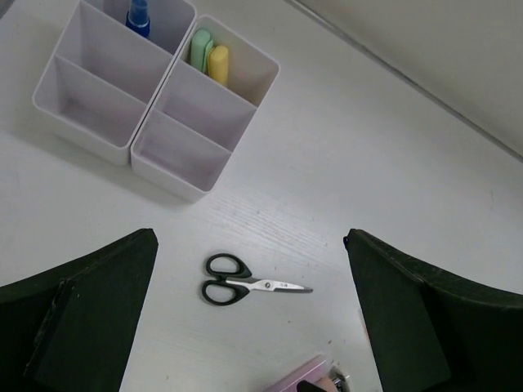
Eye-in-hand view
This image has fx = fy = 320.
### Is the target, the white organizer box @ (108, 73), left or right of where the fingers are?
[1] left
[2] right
[1] left

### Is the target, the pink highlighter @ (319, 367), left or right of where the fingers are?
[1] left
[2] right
[2] right

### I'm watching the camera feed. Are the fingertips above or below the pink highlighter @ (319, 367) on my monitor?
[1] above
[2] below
[1] above

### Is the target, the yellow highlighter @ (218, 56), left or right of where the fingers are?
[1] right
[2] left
[2] left

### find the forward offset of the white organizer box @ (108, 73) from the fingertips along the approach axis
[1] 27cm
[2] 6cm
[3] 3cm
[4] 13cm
[1] 27cm

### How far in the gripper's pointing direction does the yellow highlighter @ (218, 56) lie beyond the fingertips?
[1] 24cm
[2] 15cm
[1] 24cm

